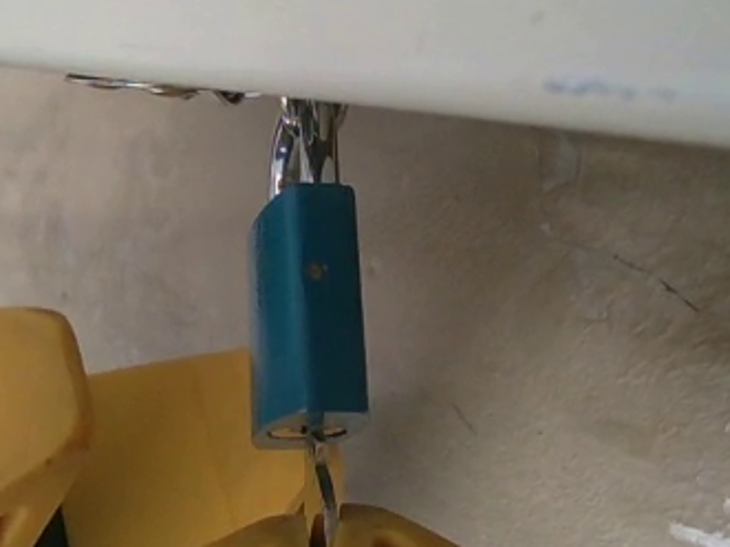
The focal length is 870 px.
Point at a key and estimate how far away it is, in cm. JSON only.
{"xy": [320, 479], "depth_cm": 9.3}
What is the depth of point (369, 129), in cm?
17.4
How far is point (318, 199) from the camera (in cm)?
9.1
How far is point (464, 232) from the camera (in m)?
0.153
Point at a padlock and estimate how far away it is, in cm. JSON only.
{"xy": [307, 314], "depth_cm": 8.7}
